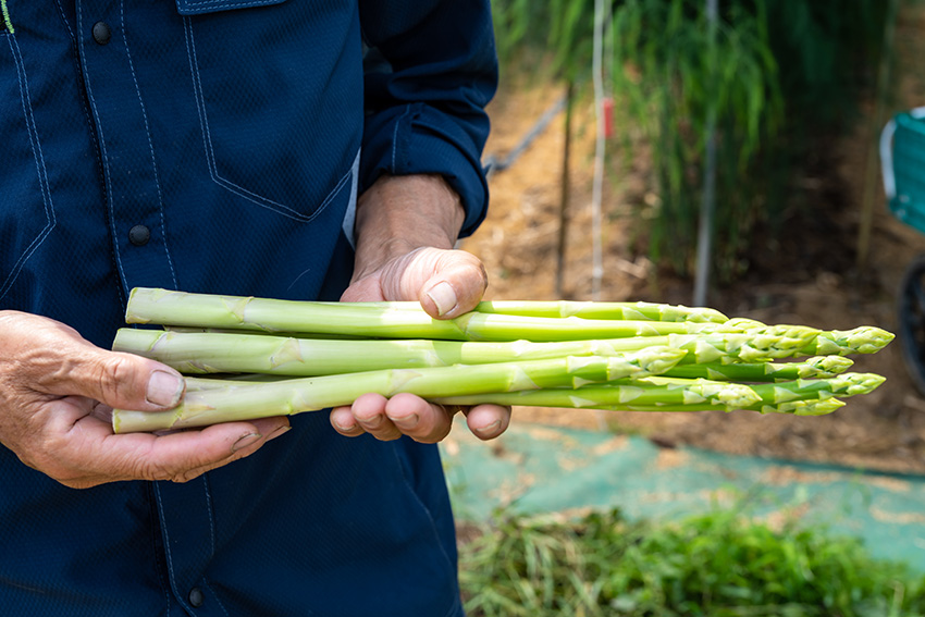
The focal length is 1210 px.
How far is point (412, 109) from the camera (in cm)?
51.1
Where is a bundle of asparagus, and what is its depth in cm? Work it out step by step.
Location: (483, 359)
Opposite edges: (113, 348), (880, 348)
Size in pixels = 880 - 113 = 767 px
Actual size ~ 28.0 cm
Distance = focal length * actual size / size in pixels = 1210 * 28.0 / 767 = 44.2 cm
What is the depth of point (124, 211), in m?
0.42
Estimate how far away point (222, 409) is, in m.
0.43
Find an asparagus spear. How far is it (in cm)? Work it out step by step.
Location: (451, 355)
Opposite edges: (113, 344), (864, 344)
Size in pixels = 864 - 113 = 751 px
Actual size ~ 27.5 cm
Distance = focal length * actual size / size in pixels = 1210 * 27.5 / 751 = 44.3 cm
